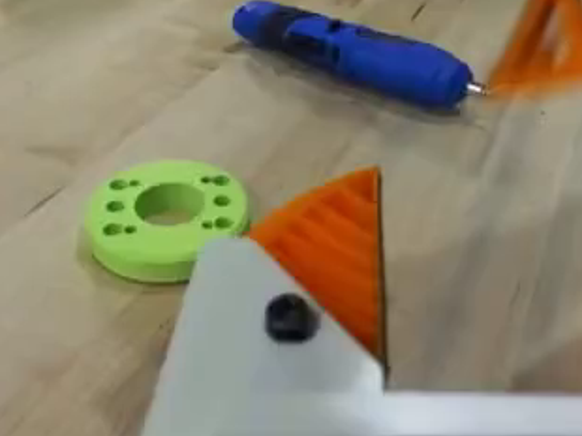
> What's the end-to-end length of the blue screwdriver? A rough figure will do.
216 mm
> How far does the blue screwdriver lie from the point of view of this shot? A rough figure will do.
537 mm
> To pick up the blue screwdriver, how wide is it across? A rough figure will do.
47 mm
